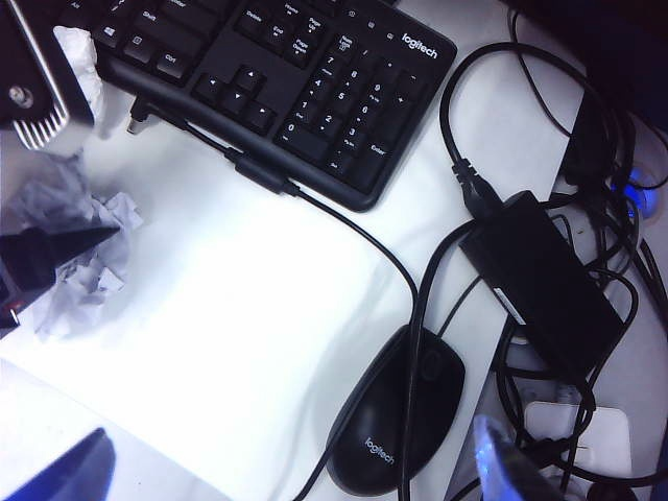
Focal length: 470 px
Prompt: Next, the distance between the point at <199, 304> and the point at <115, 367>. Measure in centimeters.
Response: 6.2 cm

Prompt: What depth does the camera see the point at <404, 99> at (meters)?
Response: 0.347 m

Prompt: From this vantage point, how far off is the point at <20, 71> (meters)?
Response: 0.180 m

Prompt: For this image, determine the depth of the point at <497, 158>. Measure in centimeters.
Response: 38.1 cm

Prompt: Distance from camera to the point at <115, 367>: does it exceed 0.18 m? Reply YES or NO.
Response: YES

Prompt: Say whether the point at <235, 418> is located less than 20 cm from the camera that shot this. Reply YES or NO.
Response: NO

